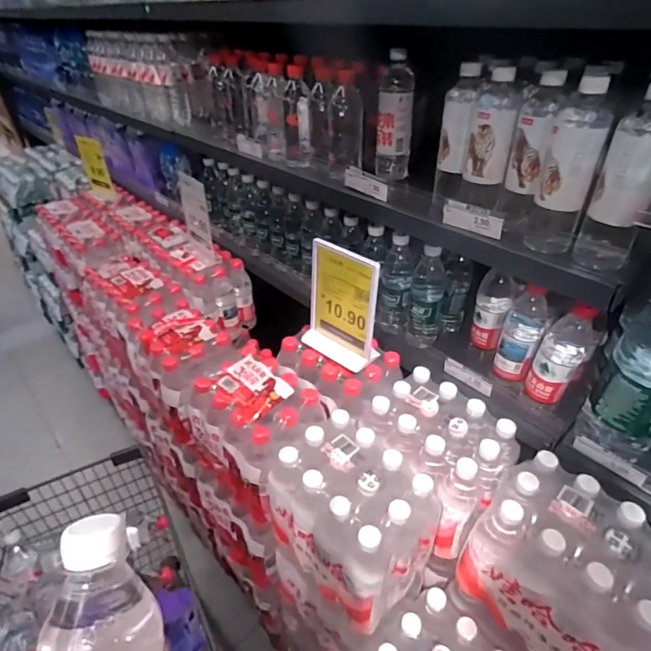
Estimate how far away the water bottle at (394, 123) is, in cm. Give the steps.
Edges: (398, 48), (391, 181)
Actual size: about 26.0 cm
Size in pixels = sqrt((398 - 391)^2 + (181 - 48)^2) = 133 px
Focal length: about 440 px
Distance = focal length * actual size / size in pixels = 440 * 26.0 / 133 = 86.0 cm
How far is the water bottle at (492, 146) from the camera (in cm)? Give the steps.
Edges: (505, 65), (474, 206)
Actual size: about 21.9 cm
Size in pixels = sqrt((505 - 474)^2 + (206 - 65)^2) = 144 px
Distance = focal length * actual size / size in pixels = 440 * 21.9 / 144 = 66.9 cm
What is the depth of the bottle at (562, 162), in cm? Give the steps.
Edges: (602, 71), (539, 252)
Actual size: about 25.9 cm
Size in pixels = sqrt((602 - 539)^2 + (252 - 71)^2) = 192 px
Distance = focal length * actual size / size in pixels = 440 * 25.9 / 192 = 59.4 cm
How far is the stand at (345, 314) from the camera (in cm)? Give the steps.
Edges: (351, 251), (337, 364)
Actual size: about 22.5 cm
Size in pixels = sqrt((351 - 337)^2 + (364 - 251)^2) = 114 px
Distance = focal length * actual size / size in pixels = 440 * 22.5 / 114 = 86.8 cm
